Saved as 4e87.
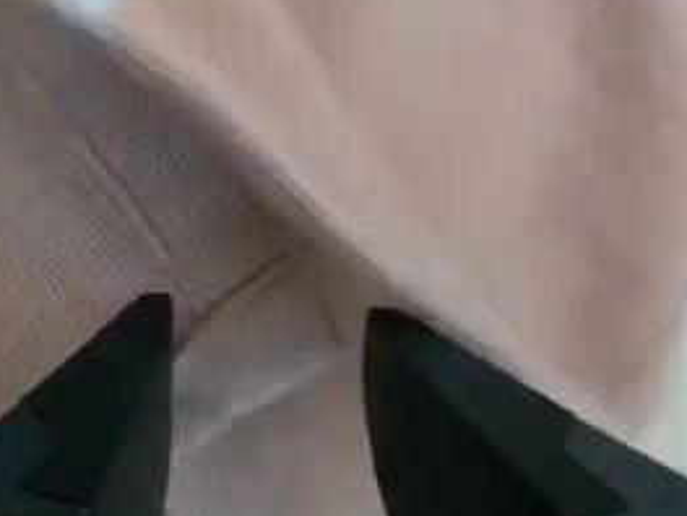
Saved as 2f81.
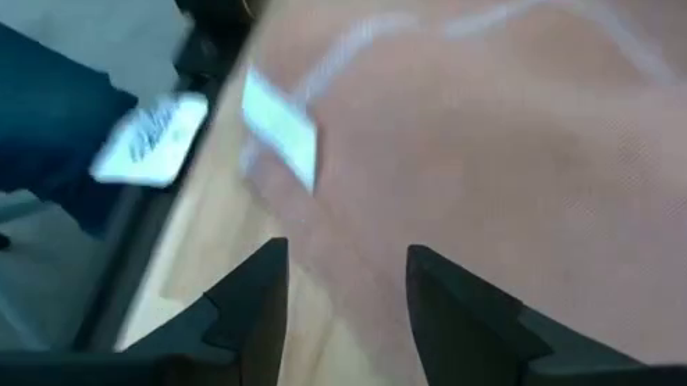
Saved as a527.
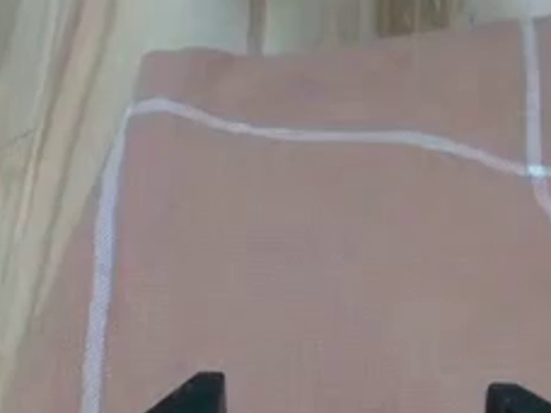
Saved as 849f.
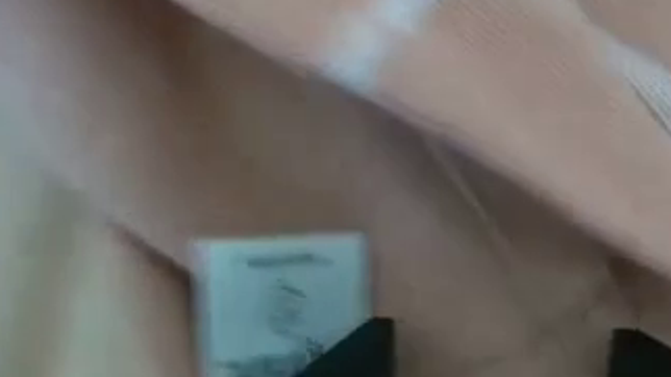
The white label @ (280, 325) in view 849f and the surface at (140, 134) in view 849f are 0.037 metres apart.
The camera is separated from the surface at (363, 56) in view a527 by 0.359 metres.
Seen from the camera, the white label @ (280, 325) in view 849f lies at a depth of 0.106 metres.
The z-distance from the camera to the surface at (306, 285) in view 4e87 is 0.135 metres.
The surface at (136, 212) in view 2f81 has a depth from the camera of 0.150 metres.
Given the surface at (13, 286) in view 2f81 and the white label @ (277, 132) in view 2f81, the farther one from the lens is the surface at (13, 286) in view 2f81.
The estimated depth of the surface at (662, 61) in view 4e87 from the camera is 0.196 metres.
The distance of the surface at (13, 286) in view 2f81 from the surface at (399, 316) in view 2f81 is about 1.031 metres.
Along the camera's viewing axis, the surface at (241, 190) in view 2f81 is 0.151 metres out.
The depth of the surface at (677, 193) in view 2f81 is 0.142 metres.
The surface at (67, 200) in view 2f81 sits 0.552 metres from the camera.
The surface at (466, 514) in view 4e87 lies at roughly 0.079 metres from the camera.
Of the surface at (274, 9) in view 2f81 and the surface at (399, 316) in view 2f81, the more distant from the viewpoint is the surface at (274, 9) in view 2f81.
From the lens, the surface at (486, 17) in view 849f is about 0.099 metres away.
